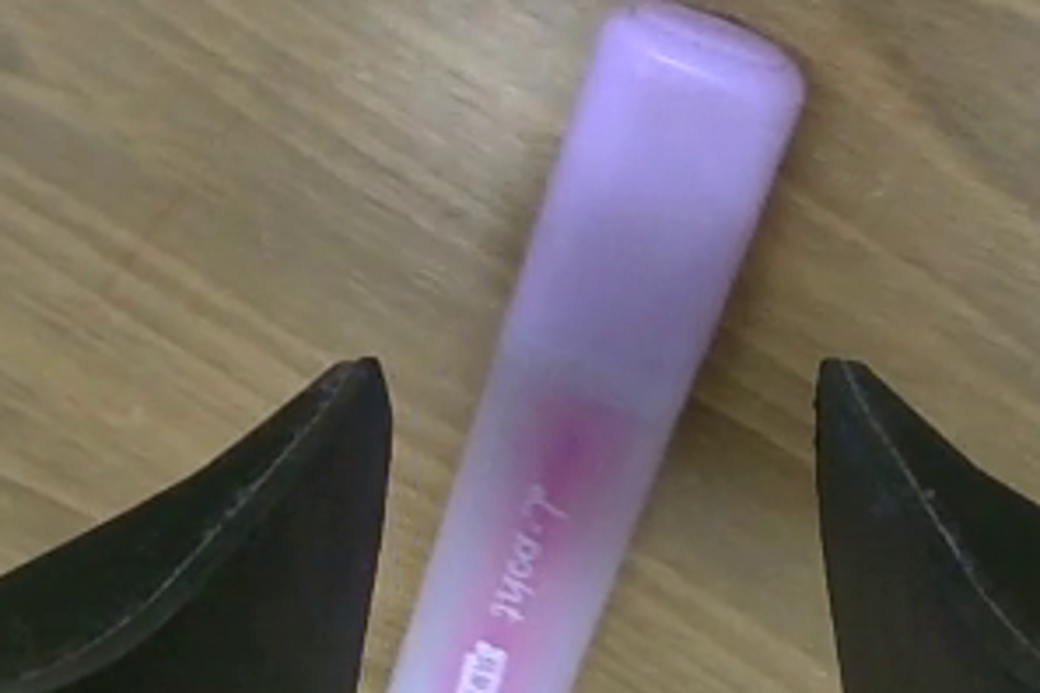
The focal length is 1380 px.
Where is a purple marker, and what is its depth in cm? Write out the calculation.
Position in the image: (688, 106)
Endpoints: (488, 385), (663, 447)
Size in the image = √((663 − 488)² + (447 − 385)²) = 186 px
Actual size ≈ 2.2 cm
Depth = focal length × actual size / size in the image = 1380 × 2.2 / 186 = 16.3 cm
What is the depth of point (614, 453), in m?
0.166
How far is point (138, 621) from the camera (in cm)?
8.2
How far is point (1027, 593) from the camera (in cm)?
8.4
